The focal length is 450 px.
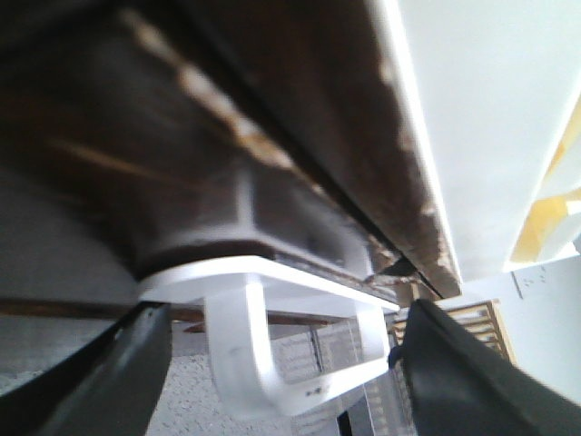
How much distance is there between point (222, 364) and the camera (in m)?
0.106

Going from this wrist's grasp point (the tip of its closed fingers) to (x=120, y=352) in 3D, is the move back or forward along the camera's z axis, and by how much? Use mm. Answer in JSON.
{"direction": "back", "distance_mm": 34}

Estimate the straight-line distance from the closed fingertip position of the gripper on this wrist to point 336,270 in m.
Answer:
0.028

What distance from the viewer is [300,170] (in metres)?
0.065

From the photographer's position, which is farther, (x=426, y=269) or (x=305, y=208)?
(x=426, y=269)

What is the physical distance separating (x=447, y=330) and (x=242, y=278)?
0.148ft

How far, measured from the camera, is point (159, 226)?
7.3 centimetres

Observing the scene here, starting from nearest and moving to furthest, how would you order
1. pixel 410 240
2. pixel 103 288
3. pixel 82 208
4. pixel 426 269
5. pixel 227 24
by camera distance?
pixel 227 24 < pixel 82 208 < pixel 103 288 < pixel 410 240 < pixel 426 269

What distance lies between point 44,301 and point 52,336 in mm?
43

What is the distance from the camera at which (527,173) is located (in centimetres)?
10.9

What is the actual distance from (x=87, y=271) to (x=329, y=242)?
5.2 cm

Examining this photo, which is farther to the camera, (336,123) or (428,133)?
(428,133)

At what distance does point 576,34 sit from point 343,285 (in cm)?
11.4

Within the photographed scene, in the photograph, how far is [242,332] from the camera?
10.5 centimetres

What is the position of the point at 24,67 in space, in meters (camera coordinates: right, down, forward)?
(-0.022, -0.011, 0.037)

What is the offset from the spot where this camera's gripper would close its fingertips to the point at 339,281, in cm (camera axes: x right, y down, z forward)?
(1.7, -0.6, 3.5)

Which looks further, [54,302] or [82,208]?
[54,302]

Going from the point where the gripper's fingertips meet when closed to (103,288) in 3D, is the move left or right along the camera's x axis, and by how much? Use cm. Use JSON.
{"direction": "left", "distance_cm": 4.1}

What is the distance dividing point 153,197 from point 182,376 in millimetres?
322

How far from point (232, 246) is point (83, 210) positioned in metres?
0.034

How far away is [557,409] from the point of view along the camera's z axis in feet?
0.229

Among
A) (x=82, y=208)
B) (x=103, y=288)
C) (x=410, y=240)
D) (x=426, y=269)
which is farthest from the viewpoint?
(x=426, y=269)

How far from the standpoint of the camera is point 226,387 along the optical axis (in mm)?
104

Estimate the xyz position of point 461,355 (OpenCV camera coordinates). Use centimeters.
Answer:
(3.2, 3.0, 8.6)

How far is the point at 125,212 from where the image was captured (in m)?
0.065

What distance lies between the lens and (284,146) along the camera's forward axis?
58 mm

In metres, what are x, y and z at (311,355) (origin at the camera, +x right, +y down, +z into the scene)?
(0.029, 0.220, 0.633)
